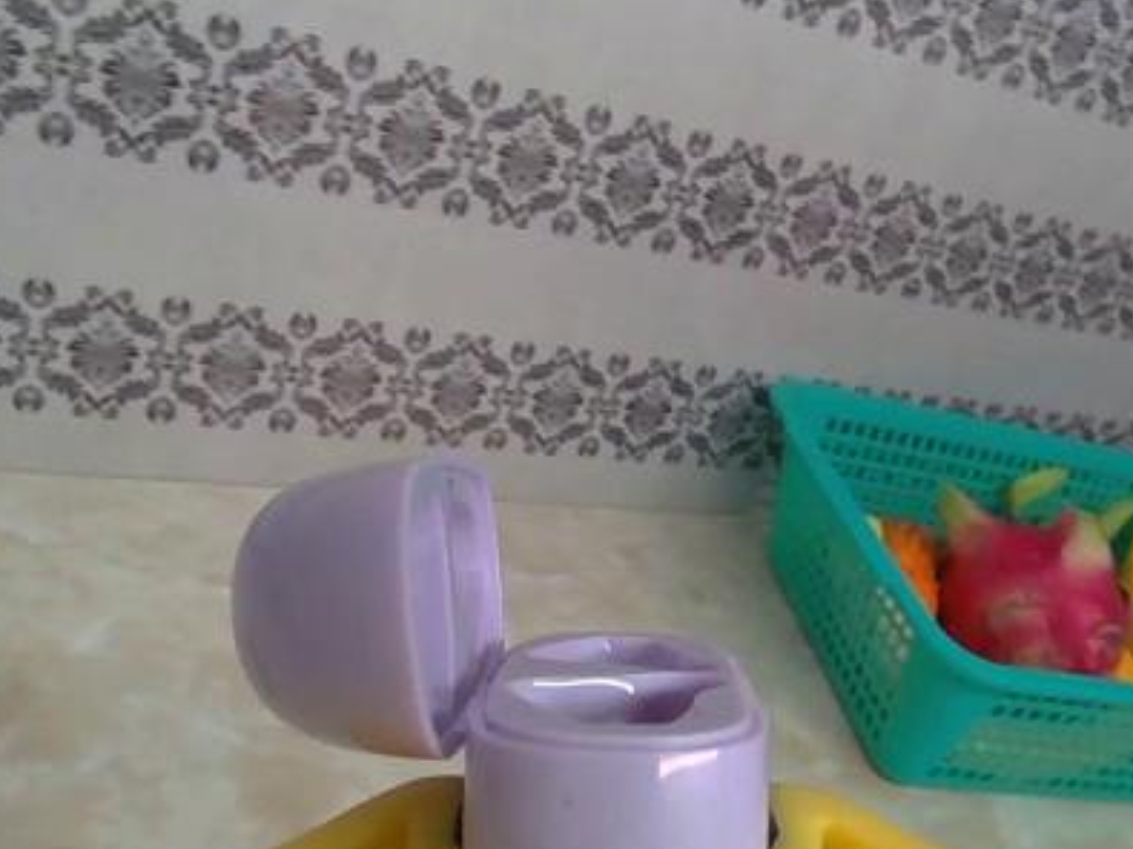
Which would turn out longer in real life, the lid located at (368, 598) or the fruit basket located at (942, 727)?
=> fruit basket
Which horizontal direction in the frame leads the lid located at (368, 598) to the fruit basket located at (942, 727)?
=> right
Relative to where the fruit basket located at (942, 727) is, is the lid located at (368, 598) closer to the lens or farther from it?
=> closer
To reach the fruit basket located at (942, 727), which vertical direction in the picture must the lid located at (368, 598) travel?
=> down
